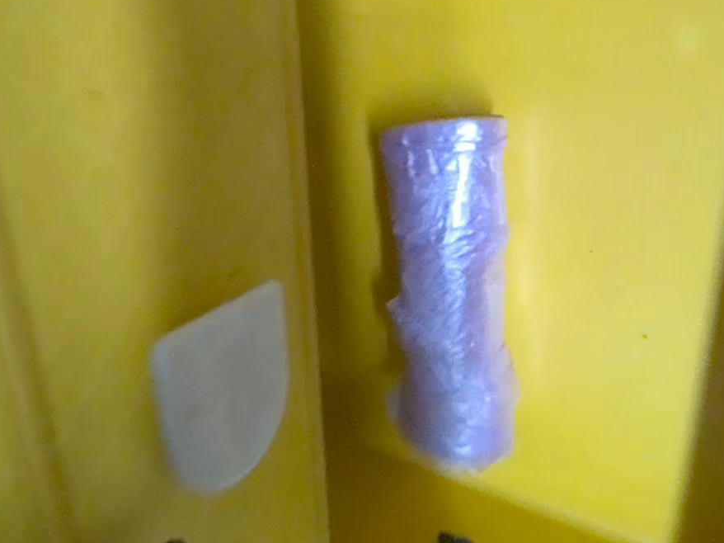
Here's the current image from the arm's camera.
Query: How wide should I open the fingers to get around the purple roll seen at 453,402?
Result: Edge to edge, the purple roll seen at 453,402 spans 3.0 cm.
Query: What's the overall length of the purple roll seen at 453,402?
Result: The estimate for the length of the purple roll seen at 453,402 is 9.8 cm.
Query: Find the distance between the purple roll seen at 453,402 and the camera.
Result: The depth at the purple roll seen at 453,402 is 16.7 cm.
